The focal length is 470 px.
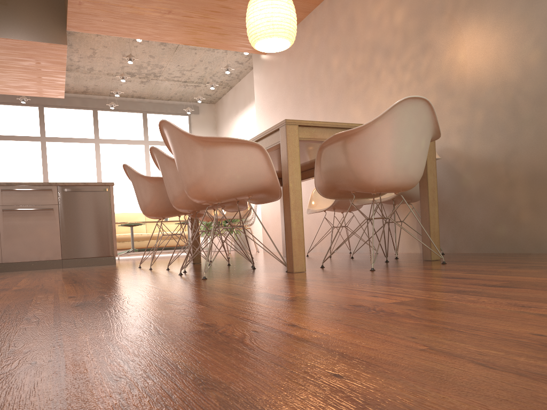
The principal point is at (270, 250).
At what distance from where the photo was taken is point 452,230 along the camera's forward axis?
373cm

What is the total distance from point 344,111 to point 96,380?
473 cm

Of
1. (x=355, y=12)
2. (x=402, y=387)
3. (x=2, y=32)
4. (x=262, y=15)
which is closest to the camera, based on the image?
(x=402, y=387)

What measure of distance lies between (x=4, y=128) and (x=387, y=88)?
313 inches

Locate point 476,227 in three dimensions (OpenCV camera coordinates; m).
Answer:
(1.54, -0.18, 3.51)

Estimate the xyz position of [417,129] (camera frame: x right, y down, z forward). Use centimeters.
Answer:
(77, -63, 244)

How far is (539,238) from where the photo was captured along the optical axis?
3.06 metres

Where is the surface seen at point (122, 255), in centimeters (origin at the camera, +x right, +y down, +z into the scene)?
(-317, 10, 1010)

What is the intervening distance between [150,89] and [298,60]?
16.0ft

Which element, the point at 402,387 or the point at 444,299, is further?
the point at 444,299

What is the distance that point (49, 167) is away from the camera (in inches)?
375

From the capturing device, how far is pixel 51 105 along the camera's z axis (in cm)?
952

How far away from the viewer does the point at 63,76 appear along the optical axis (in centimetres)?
660

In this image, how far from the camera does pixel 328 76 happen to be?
5.22 metres

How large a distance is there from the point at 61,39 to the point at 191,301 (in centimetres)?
534

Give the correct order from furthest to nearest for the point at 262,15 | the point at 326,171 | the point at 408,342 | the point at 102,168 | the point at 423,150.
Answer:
1. the point at 102,168
2. the point at 262,15
3. the point at 326,171
4. the point at 423,150
5. the point at 408,342

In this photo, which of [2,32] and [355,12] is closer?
[355,12]

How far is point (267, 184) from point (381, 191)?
2.02 ft

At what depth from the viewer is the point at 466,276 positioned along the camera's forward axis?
1.84 metres

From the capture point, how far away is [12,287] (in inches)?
101

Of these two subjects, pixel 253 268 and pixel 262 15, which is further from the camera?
pixel 262 15

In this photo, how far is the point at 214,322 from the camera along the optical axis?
108 cm

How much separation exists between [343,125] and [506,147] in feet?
4.47
